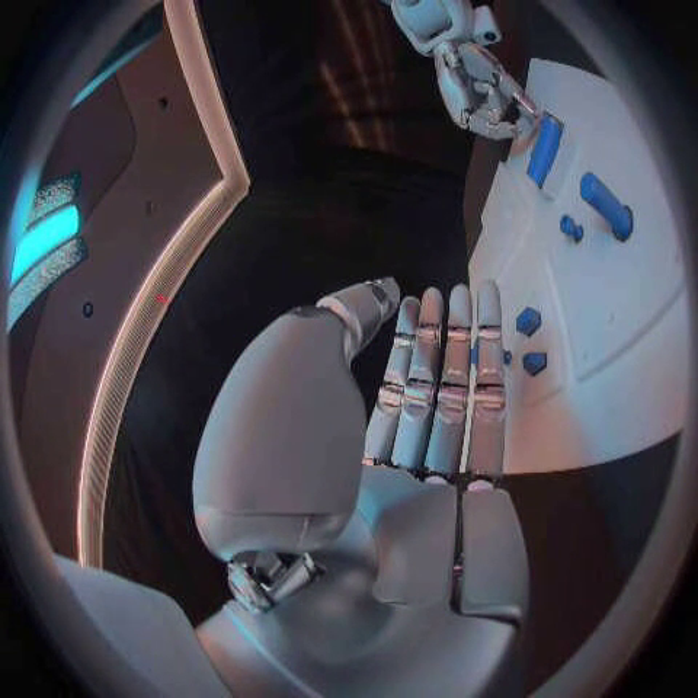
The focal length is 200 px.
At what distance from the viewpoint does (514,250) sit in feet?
0.657

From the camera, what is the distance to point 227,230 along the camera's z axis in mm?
1335

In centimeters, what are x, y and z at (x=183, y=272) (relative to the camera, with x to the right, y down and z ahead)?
(-137.4, -50.9, 122.4)

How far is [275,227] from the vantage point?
45.93 inches

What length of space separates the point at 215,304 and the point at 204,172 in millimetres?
1136

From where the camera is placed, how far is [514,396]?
0.169 meters

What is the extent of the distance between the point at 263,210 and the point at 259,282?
0.631 m

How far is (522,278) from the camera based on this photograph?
17.7cm

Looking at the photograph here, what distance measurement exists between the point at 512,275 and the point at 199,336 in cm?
141.6

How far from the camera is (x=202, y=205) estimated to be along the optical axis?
1.240m

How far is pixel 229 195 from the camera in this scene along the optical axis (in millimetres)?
1400

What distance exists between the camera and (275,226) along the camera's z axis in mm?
1172

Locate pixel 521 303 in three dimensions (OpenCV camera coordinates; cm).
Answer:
(20.1, -4.4, 17.6)

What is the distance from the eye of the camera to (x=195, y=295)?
3.759 feet

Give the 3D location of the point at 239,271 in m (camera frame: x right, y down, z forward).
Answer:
(-0.718, -0.406, 1.108)

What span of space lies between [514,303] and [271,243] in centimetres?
126.7
